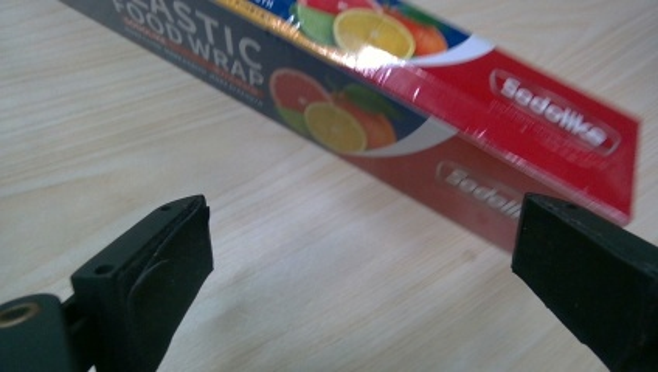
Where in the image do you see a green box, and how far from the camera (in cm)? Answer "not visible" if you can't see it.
not visible

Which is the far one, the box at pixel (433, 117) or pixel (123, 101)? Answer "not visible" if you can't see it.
pixel (123, 101)

